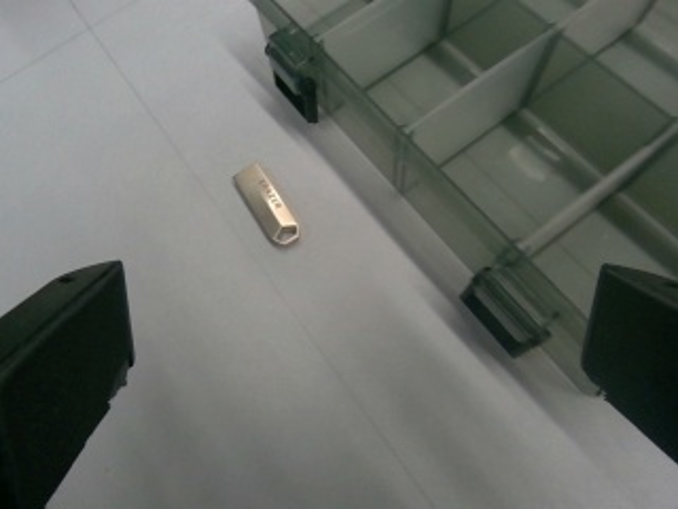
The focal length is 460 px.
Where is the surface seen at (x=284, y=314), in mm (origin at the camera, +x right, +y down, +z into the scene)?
(-20, 22, 169)

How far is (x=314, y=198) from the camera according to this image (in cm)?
18.4

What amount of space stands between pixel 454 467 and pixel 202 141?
0.159 m

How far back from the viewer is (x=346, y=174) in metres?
0.186

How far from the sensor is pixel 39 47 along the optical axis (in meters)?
0.223

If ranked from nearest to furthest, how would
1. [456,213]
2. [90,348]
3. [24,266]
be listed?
[90,348] < [456,213] < [24,266]

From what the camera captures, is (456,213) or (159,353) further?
(159,353)

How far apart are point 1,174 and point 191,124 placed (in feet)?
0.296

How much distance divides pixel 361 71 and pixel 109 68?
12.4 cm

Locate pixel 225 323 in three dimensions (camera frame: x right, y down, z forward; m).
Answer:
(-0.042, 0.026, 0.169)

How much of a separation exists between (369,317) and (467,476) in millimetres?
59

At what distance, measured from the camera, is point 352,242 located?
6.94 inches

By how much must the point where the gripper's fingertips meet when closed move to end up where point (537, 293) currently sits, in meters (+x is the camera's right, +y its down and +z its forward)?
(0.051, 0.004, 0.015)

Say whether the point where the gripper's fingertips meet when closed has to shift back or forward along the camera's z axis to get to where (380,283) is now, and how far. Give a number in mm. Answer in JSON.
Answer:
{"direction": "forward", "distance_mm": 57}

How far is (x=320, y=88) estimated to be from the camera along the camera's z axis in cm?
17.1

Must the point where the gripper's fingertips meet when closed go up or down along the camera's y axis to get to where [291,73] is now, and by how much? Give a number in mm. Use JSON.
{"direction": "up", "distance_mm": 73}

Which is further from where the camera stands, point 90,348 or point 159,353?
point 159,353

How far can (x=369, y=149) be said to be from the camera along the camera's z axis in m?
0.173

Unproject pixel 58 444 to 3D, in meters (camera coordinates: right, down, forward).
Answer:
(-0.041, 0.028, 0.065)

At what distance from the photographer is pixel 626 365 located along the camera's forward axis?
0.280 ft

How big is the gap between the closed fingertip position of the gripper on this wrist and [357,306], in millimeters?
57

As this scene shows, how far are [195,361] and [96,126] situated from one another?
0.121 meters

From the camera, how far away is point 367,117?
15.4 centimetres

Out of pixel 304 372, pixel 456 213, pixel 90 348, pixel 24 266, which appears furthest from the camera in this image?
pixel 24 266

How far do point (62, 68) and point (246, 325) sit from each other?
0.534 feet

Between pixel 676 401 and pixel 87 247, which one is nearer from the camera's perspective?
pixel 676 401

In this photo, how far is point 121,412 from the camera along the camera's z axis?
0.160 metres
